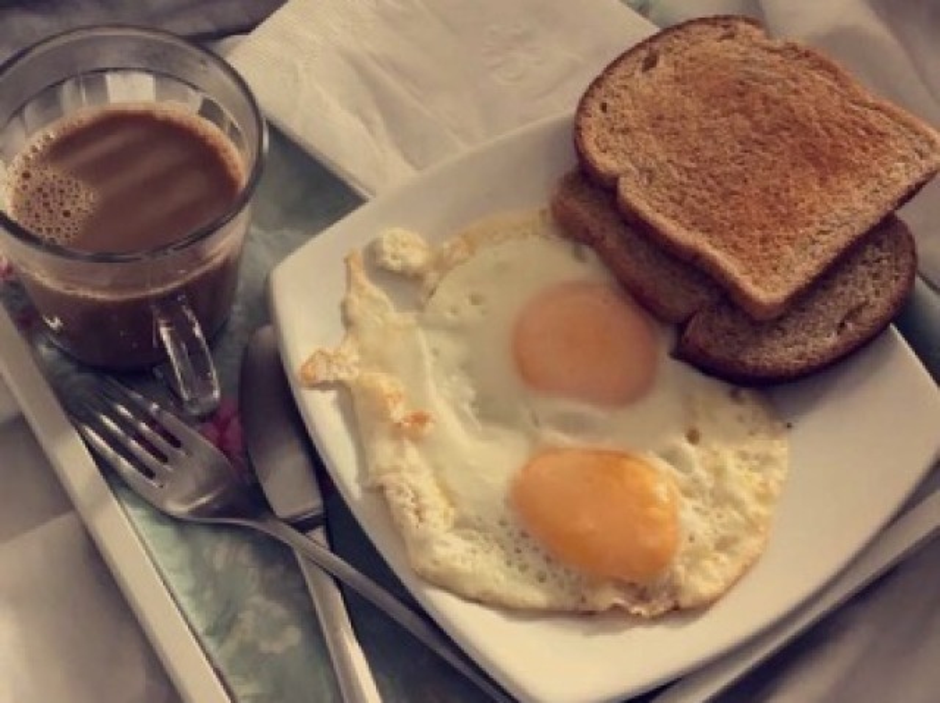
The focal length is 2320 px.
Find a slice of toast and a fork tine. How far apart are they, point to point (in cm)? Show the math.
Slice of toast: pixel (724, 322), depth ≈ 72.4 cm
Fork tine: pixel (118, 461), depth ≈ 69.8 cm
Gap in the image plane ≈ 19.0 cm
Depth gap = 72.4 - 69.8 = 2.6 cm
Total distance = √(gap in the image plane² + depth gap²) = √(19.0² + 2.6²) = 19.2 cm
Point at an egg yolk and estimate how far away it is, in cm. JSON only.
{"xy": [599, 511], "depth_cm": 67.5}
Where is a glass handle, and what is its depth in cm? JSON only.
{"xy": [187, 355], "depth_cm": 70.6}
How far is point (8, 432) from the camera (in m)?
0.715
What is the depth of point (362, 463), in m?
0.691
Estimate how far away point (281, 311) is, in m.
0.716
